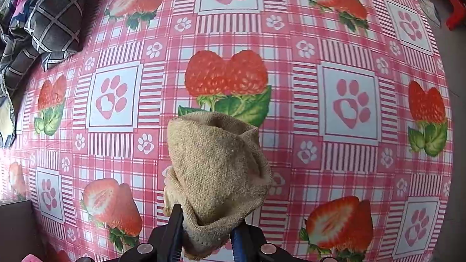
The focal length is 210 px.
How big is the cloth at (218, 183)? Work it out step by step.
Real size ≈ 7.0 cm
Edge pixels: (218, 112), (218, 248)
Size in the image = 248 − 112 = 136 px
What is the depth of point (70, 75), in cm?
21.2
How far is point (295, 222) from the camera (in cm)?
16.7
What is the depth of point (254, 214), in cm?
17.5
